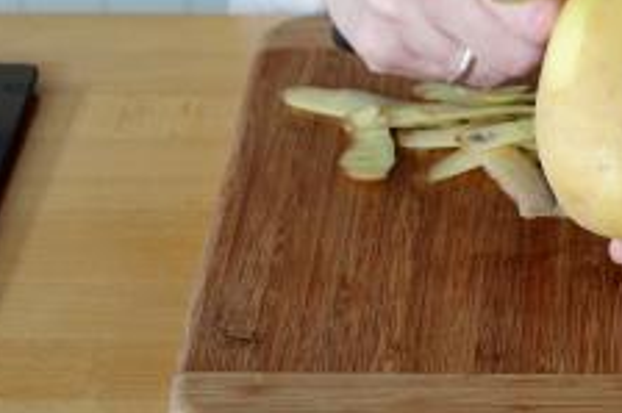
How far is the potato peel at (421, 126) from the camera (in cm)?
104.8
